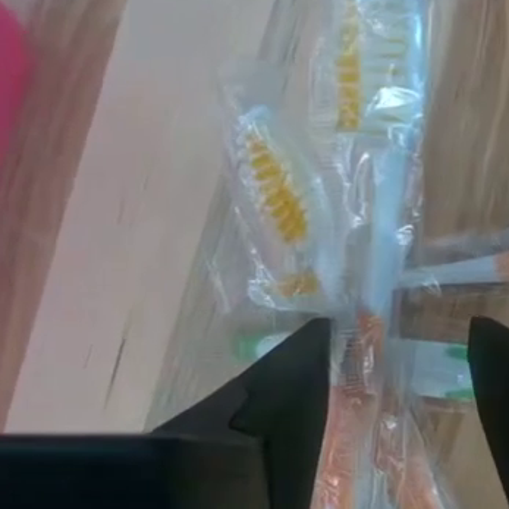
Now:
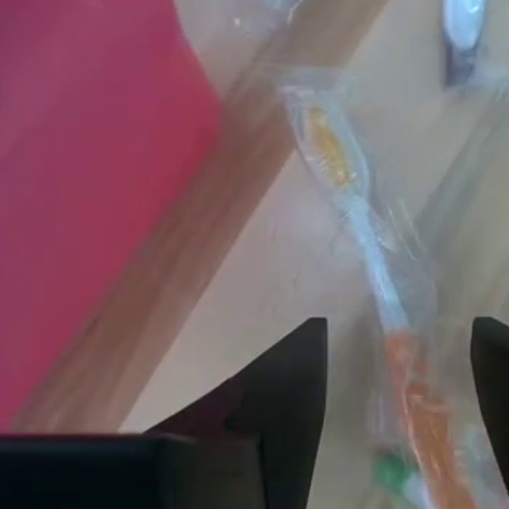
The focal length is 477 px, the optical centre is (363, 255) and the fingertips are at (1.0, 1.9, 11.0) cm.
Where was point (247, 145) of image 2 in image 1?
[62, 73]
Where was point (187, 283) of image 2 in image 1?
[42, 224]
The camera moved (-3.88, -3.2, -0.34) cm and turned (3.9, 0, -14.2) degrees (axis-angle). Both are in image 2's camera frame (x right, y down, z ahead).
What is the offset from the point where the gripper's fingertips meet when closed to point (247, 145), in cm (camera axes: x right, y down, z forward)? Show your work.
In image 1: (62, 73)
Lens distortion: small
Corrected for the turn = (62, 73) rotated by (-3.9, 0, 14.2) degrees = (119, 43)
Parallax in x = 119 - 247 = -128 px
Pixels from centre = 119 - 363 = -244 px
Depth = (focal length * move right - pixels from centre * move ahead) / parallax = (477 * (-3.88) - (-244) * (-0.34)) / (-128) = (-1850.76 - 82.96) / (-128) = -1933.72 / (-128) = 15.1 cm
Right of the camera = (x - centre x) * depth / focal length = (247 - 363) * 15.1 / 477 = -3.7 cm
Down from the camera = (y - centre y) * depth / focal length = (145 - 255) * 15.1 / 477 = -3.5 cm
Offset = (right, down, depth) - fingertips = (-3.7, -3.5, 15.1) - (1.0, 1.9, 11.0) = (-4.7, -5.4, 4.1) cm
Between the fingers? no
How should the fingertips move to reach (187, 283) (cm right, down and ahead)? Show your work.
In image 1: (42, 224)
Lens distortion: small
Corrected for the turn = (42, 224) rotated by (-3.9, 0, 14.2) degrees = (58, 179)
Parallax in x = 58 - 187 = -129 px
Pixels from centre = 58 - 363 = -305 px
Depth = (focal length * move right - pixels from centre * move ahead) / parallax = (477 * (-3.88) - (-305) * (-0.34)) / (-129) = (-1850.76 - 103.7) / (-129) = -1954.46 / (-129) = 15.2 cm
Right of the camera = (x - centre x) * depth / focal length = (187 - 363) * 15.2 / 477 = -5.6 cm
Down from the camera = (y - centre y) * depth / focal length = (283 - 255) * 15.2 / 477 = 0.9 cm
Offset = (right, down, depth) - fingertips = (-5.6, 0.9, 15.2) - (1.0, 1.9, 11.0) = (-6.6, -1.0, 4.2) cm
Between the fingers? no
